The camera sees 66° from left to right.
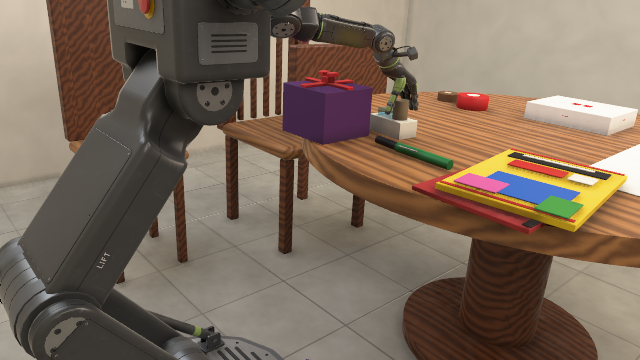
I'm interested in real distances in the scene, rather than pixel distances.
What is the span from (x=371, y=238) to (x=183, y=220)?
935mm

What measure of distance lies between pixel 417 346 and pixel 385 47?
992mm

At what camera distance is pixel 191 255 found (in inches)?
88.89

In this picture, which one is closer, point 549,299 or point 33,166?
point 549,299

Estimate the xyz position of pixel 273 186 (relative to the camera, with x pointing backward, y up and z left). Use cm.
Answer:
(-311.6, -4.1, 29.3)

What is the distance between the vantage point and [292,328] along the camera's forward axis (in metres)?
1.797

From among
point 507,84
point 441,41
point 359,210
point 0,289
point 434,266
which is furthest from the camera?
point 441,41

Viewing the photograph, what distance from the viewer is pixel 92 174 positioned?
80.9 centimetres

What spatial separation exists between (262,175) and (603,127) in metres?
2.155

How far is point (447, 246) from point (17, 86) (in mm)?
2519

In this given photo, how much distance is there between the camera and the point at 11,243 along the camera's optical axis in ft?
2.909

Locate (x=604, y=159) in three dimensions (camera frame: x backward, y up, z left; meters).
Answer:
(-1.306, 0.054, -0.751)

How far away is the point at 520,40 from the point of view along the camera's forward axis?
3989mm

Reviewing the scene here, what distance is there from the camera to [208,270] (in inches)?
84.39

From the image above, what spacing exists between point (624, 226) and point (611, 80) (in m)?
3.149

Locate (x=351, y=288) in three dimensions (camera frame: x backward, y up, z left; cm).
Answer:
(-206.3, -45.2, -13.1)

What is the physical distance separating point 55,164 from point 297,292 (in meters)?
1.937

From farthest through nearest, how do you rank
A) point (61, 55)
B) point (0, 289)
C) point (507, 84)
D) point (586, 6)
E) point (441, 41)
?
point (441, 41)
point (507, 84)
point (586, 6)
point (61, 55)
point (0, 289)

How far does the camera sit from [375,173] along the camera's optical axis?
1.128 m

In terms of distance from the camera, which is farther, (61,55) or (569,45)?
(569,45)

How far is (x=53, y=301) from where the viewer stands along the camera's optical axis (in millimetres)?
729

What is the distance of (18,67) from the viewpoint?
9.097 feet
